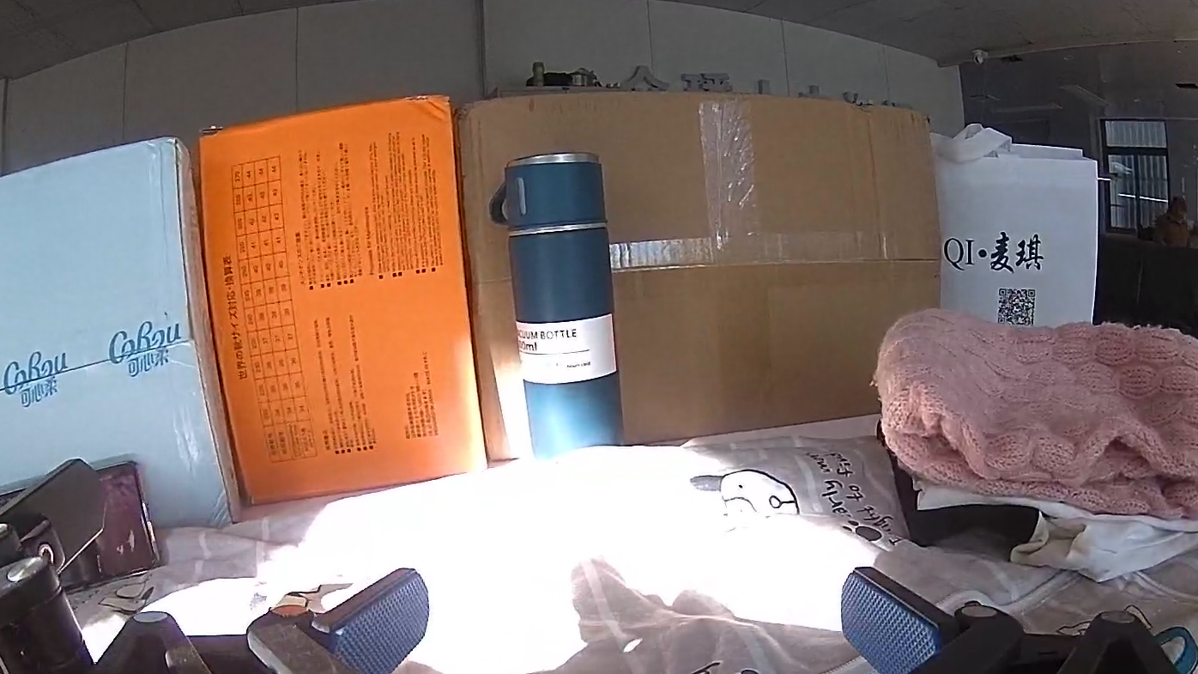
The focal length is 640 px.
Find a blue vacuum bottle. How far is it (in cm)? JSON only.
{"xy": [549, 203], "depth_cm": 36.3}
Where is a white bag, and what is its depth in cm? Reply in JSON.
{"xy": [1017, 210], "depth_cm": 53.2}
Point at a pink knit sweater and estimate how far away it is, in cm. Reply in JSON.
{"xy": [1103, 419], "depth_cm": 23.7}
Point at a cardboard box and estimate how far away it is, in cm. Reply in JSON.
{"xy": [335, 268], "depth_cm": 40.1}
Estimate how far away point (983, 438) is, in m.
0.265
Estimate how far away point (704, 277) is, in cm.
47.4
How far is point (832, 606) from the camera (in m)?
0.250
